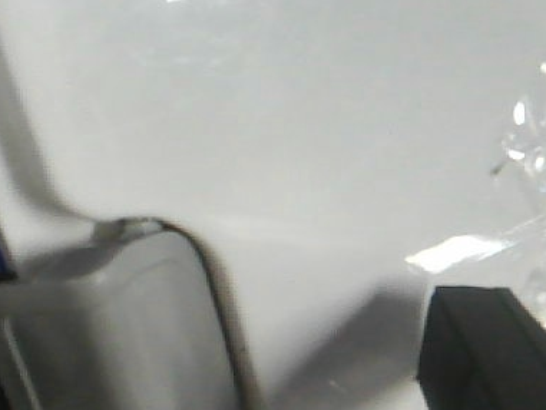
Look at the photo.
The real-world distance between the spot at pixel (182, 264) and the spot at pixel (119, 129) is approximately 21 millimetres.
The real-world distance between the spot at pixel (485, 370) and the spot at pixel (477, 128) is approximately 56 millimetres.
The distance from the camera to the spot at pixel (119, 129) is 95 millimetres.
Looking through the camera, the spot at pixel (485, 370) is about 90 millimetres away.
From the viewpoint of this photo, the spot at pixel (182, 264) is 100 millimetres away.
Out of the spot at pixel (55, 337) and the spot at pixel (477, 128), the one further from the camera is the spot at pixel (477, 128).
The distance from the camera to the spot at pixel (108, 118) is 94 millimetres.
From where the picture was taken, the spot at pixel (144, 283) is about 89 millimetres away.
